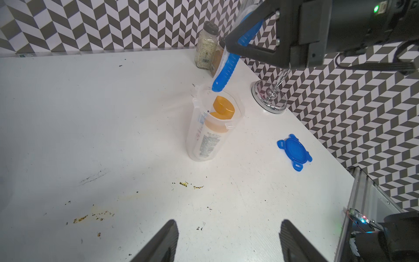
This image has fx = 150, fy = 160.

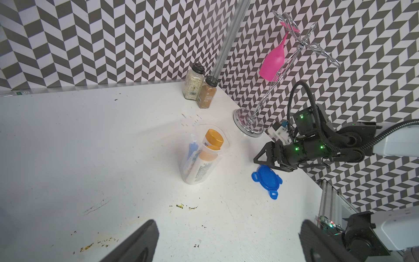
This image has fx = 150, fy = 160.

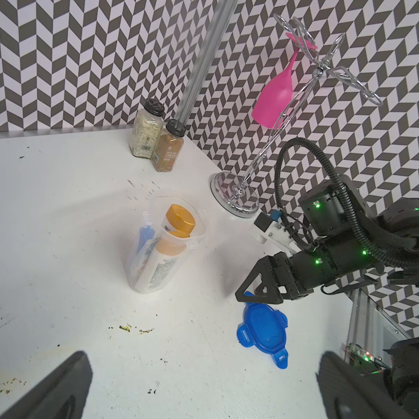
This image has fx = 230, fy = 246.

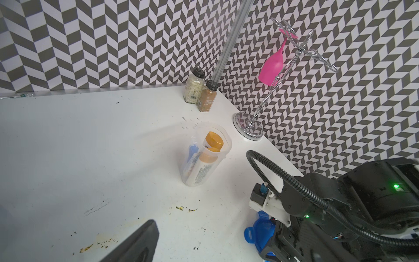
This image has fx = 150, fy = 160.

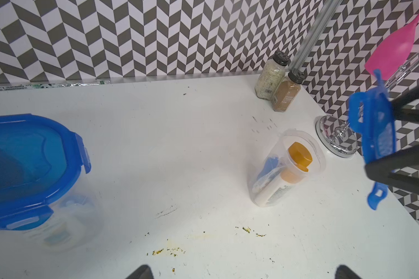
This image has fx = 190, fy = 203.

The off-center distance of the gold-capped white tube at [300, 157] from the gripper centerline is 102 mm to the right.
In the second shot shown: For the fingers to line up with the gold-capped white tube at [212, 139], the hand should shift 18 mm to the left.
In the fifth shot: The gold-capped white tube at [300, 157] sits 296 mm from the camera.
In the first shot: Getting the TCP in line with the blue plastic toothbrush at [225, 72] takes 5 mm to the right and 74 mm up.
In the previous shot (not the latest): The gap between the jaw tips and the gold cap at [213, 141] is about 218 mm.
